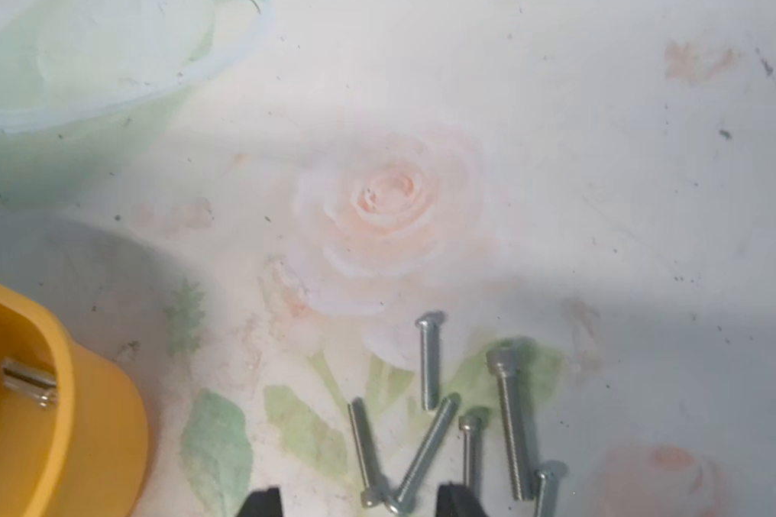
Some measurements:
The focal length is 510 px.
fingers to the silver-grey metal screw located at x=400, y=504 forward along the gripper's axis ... 6.1 cm
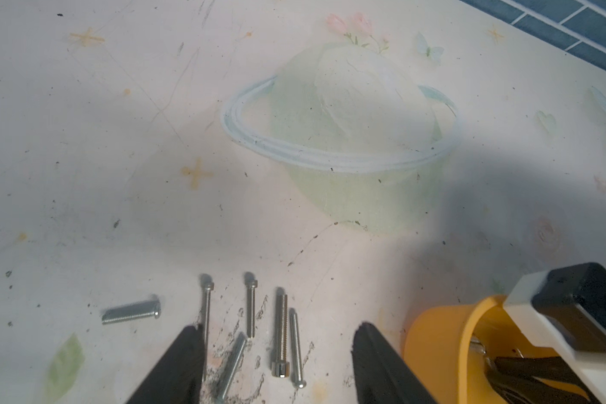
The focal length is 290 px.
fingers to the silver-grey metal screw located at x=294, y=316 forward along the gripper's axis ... 7.8 cm
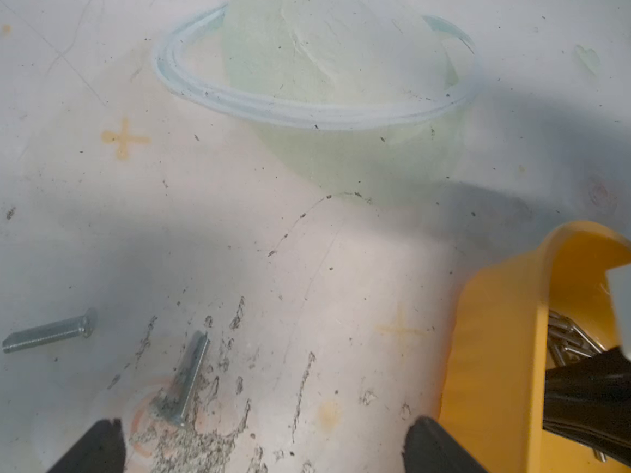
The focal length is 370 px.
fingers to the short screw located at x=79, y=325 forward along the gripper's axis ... 6.1 cm
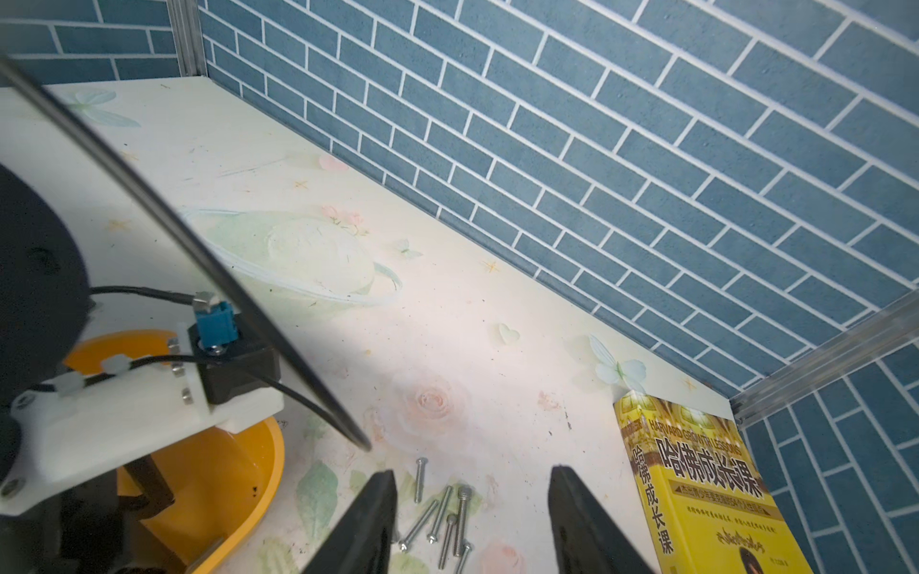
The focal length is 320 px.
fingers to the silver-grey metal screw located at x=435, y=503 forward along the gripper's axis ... 11.9 cm
